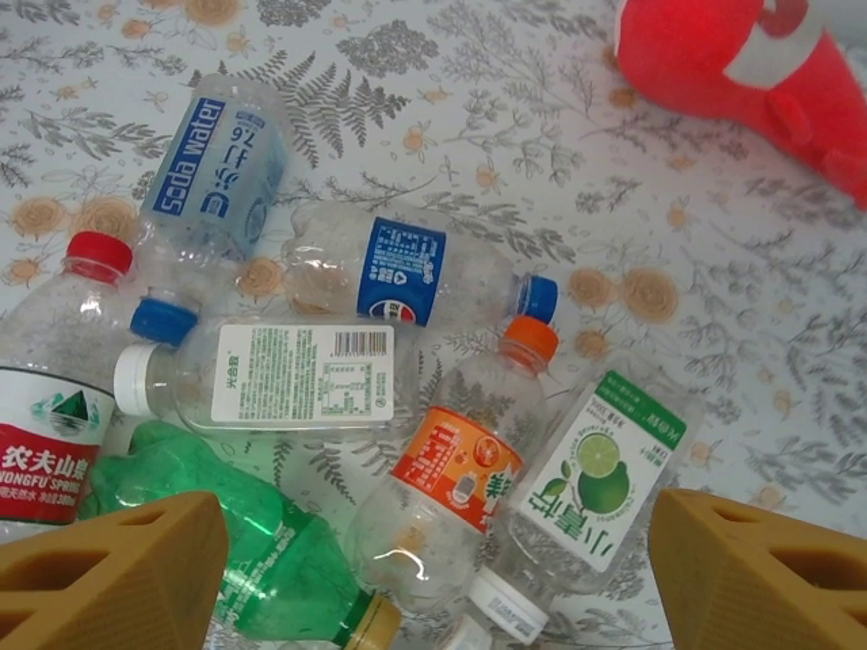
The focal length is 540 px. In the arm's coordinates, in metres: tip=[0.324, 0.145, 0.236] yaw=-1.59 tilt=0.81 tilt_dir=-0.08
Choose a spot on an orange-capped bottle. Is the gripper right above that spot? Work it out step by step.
Orange-capped bottle: at (454, 481)
Going straight down, the gripper lands at: (414, 518)
Offset right in the picture ≈ 0.019 m
Offset up in the picture ≈ 0.016 m
Picture right, in the arm's axes = (cos(yaw), sin(yaw)) = (cos(-1.59), sin(-1.59)) = (-0.019, -1.000)
Picture up, in the arm's axes = (-sin(yaw), cos(yaw)) = (1.000, -0.019)
Move = offset right × picture right + offset up × picture up = 0.019 × (-0.019, -1.000) + 0.016 × (1.000, -0.019) = (0.016, -0.019) m
New position = tip + move = (0.324, 0.145) + (0.016, -0.019) = (0.340, 0.126) m
Distance to move = √(0.016² + (-0.019)²) = 0.025 m
Lined up (within 0.02 m)? 0.025 ≥ 0.02, so no
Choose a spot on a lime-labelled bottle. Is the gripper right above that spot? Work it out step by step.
Lime-labelled bottle: at (596, 474)
Going straight down, the gripper lands at: (414, 518)
Offset right in the picture ≈ 0.095 m
Offset up in the picture ≈ 0.021 m
Picture right, in the arm's axes = (cos(yaw), sin(yaw)) = (cos(-1.59), sin(-1.59)) = (-0.019, -1.000)
Picture up, in the arm's axes = (-sin(yaw), cos(yaw)) = (1.000, -0.019)
Move = offset right × picture right + offset up × picture up = 0.095 × (-0.019, -1.000) + 0.021 × (1.000, -0.019) = (0.019, -0.095) m
New position = tip + move = (0.324, 0.145) + (0.019, -0.095) = (0.343, 0.050) m
Distance to move = √(0.019² + (-0.095)²) = 0.097 m
Lined up (within 0.02 m)? 0.097 ≥ 0.02, so no
